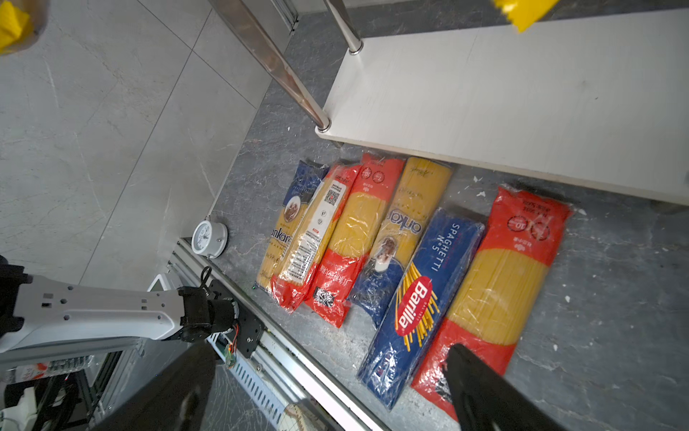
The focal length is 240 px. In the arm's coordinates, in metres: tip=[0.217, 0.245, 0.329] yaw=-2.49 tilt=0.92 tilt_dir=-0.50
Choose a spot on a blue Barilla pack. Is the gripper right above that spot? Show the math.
Blue Barilla pack: at (446, 250)
Spot straight below the gripper: (423, 321)
Error right in the image ≈ 0.042 m
Error up in the image ≈ 0.086 m
Image right, in the arm's axes = (cos(yaw), sin(yaw)) = (cos(-2.49), sin(-2.49)) = (-0.795, -0.606)
Image up, in the arm's axes = (-sin(yaw), cos(yaw)) = (0.606, -0.795)
Move = error right × image right + error up × image up = 0.042 × (-0.795, -0.606) + 0.086 × (0.606, -0.795) = (0.019, -0.094) m
New position = tip + move = (0.217, 0.245) + (0.019, -0.094) = (0.236, 0.151) m
Distance to move = √(0.019² + (-0.094)²) = 0.096 m
Lined up (within 0.02 m)? 0.096 ≥ 0.02, so no
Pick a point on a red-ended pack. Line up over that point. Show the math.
Red-ended pack: at (345, 256)
Spot straight below the gripper: (423, 321)
Error right in the image ≈ -0.117 m
Error up in the image ≈ 0.096 m
Image right, in the arm's axes = (cos(yaw), sin(yaw)) = (cos(-2.49), sin(-2.49)) = (-0.795, -0.606)
Image up, in the arm's axes = (-sin(yaw), cos(yaw)) = (0.606, -0.795)
Move = error right × image right + error up × image up = -0.117 × (-0.795, -0.606) + 0.096 × (0.606, -0.795) = (0.151, -0.005) m
New position = tip + move = (0.217, 0.245) + (0.151, -0.005) = (0.368, 0.240) m
Distance to move = √(0.151² + (-0.005)²) = 0.151 m
Already lined up (within 0.02 m)? 0.151 ≥ 0.02, so no
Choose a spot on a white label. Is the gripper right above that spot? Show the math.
White label: at (309, 243)
Spot straight below the gripper: (423, 321)
Error right in the image ≈ -0.182 m
Error up in the image ≈ 0.122 m
Image right, in the arm's axes = (cos(yaw), sin(yaw)) = (cos(-2.49), sin(-2.49)) = (-0.795, -0.606)
Image up, in the arm's axes = (-sin(yaw), cos(yaw)) = (0.606, -0.795)
Move = error right × image right + error up × image up = -0.182 × (-0.795, -0.606) + 0.122 × (0.606, -0.795) = (0.219, 0.013) m
New position = tip + move = (0.217, 0.245) + (0.219, 0.013) = (0.436, 0.258) m
Distance to move = √(0.219² + 0.013²) = 0.219 m
Lined up (within 0.02 m)? 0.219 ≥ 0.02, so no
